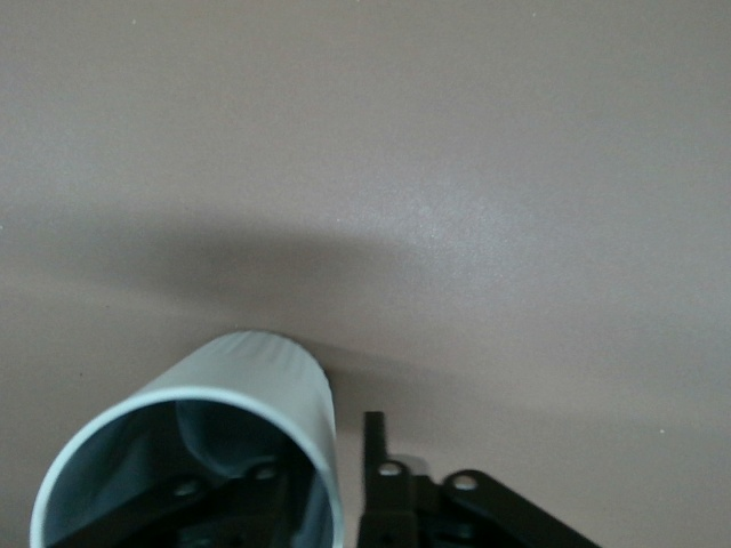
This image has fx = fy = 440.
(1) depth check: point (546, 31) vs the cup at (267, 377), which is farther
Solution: I think point (546, 31).
